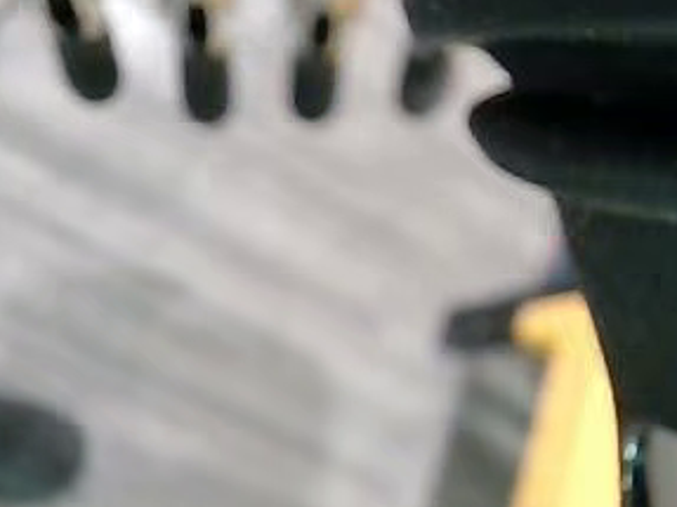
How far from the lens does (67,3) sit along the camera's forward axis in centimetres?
13.6

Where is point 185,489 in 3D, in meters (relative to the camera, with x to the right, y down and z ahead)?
(-0.121, 0.185, 0.544)

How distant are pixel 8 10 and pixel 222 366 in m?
0.34

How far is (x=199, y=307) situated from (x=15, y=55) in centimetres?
25.1

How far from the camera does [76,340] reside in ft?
1.70

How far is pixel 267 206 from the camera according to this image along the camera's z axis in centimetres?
63.1

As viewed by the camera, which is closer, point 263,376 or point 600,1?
point 600,1

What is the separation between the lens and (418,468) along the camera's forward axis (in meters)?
0.66

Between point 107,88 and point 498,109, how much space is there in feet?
0.40

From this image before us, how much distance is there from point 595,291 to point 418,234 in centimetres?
63.9

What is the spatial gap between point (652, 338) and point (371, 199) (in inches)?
24.53

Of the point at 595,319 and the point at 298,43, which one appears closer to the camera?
the point at 595,319

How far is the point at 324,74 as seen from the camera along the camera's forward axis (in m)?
0.17

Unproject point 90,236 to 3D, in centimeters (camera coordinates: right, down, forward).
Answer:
(-19.7, -1.4, 53.9)

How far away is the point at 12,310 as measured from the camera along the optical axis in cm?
49.8

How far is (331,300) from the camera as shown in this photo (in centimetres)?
64.7

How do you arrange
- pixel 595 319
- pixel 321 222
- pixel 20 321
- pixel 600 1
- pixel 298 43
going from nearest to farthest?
pixel 600 1 < pixel 595 319 < pixel 298 43 < pixel 20 321 < pixel 321 222

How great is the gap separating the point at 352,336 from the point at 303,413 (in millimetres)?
86

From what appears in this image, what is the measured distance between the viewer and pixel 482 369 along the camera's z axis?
2.354 ft

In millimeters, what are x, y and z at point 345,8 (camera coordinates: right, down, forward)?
(1, -50, 147)

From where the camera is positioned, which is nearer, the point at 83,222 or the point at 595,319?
the point at 595,319

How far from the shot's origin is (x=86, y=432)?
51.1 centimetres

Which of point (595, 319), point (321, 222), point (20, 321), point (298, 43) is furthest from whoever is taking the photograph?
point (321, 222)
